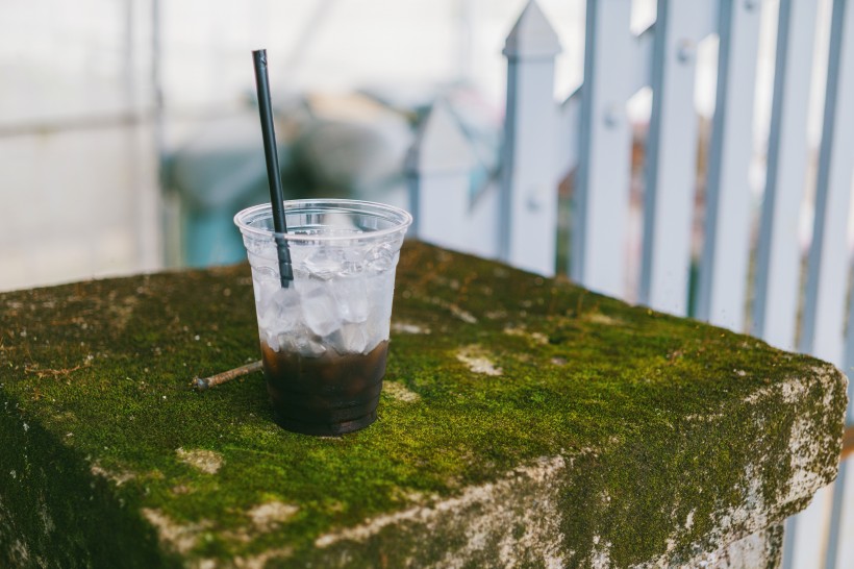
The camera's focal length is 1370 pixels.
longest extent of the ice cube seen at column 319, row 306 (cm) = 2.9
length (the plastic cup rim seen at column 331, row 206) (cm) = 9.8
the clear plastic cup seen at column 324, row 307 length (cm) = 12.2
